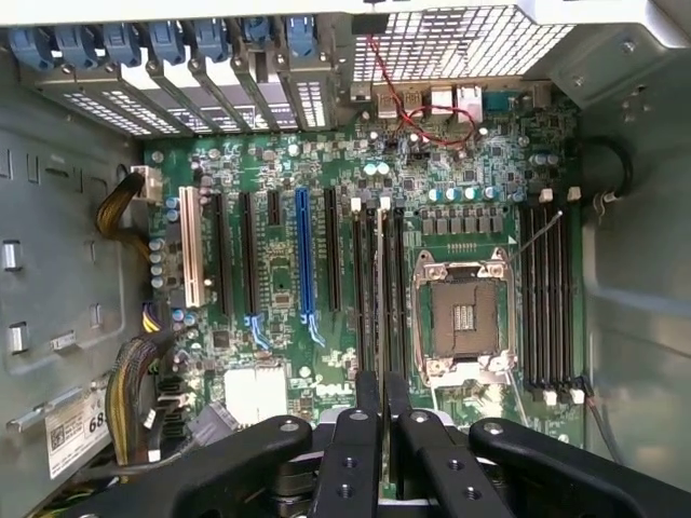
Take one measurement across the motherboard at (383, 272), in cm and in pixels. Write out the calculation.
Physical span ≈ 31.7 cm
Endpoints: (151, 279), (581, 267)
Apparent span = sqrt((581 - 151)^2 + (279 - 267)^2) = 430 px
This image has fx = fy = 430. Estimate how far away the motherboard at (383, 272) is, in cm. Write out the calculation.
Depth = focal length * physical span / apparent span = 430 * 31.7 / 430 = 31.7 cm
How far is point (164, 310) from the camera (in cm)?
30.3
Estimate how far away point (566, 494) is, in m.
0.084
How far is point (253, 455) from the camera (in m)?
0.089
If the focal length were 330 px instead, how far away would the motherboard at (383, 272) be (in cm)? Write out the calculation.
Depth = focal length * physical span / apparent span = 330 * 31.7 / 430 = 24.3 cm
